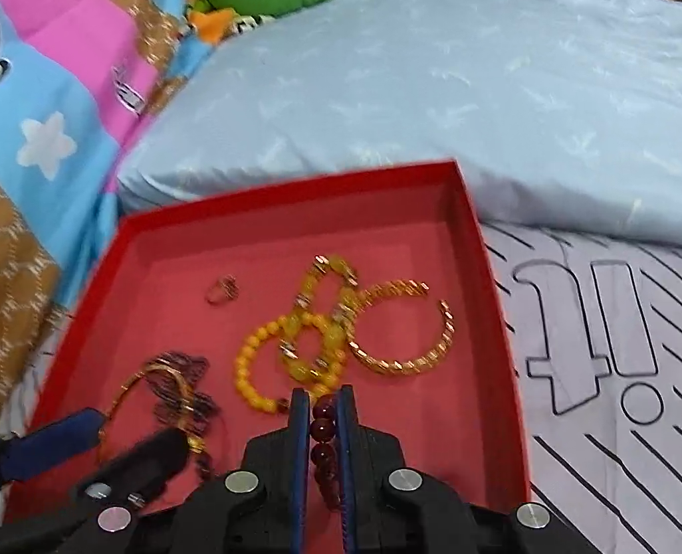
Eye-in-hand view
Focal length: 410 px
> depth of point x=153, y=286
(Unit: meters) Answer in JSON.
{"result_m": 0.289}
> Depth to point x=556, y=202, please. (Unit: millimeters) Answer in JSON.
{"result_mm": 234}
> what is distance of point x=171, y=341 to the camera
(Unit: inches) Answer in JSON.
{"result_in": 9.9}
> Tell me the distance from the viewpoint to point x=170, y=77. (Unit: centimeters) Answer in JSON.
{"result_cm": 48.0}
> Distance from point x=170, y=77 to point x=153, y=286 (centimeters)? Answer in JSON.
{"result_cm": 35.0}
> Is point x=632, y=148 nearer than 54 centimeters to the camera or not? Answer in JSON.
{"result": true}
